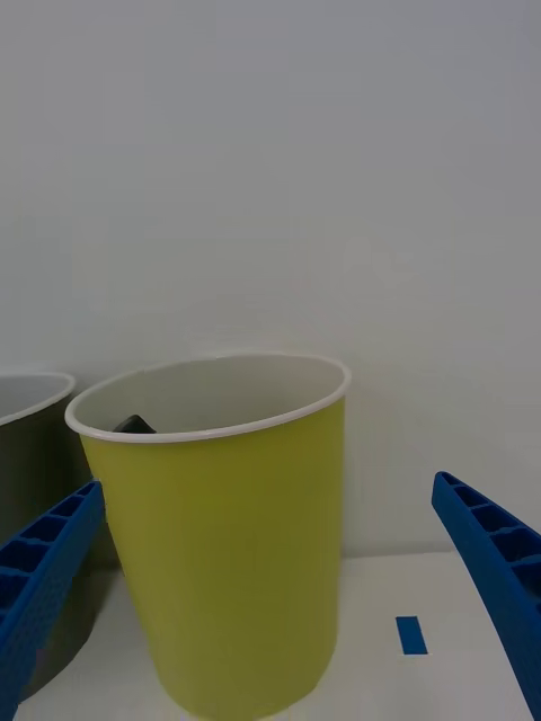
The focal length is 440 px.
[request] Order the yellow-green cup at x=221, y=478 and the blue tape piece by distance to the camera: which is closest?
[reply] the yellow-green cup
